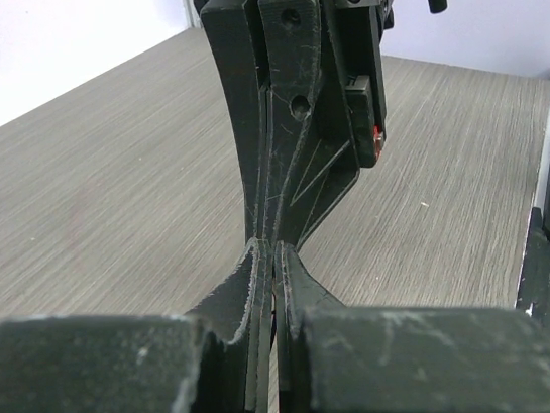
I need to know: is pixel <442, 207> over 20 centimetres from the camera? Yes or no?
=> Yes.
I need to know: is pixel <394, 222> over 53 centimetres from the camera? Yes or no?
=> No.
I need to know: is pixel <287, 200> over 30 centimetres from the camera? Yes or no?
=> No.
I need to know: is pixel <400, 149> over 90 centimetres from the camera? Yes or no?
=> No.
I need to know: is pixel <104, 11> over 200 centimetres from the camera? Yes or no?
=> No.
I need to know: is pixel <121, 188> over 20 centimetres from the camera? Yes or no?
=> Yes.
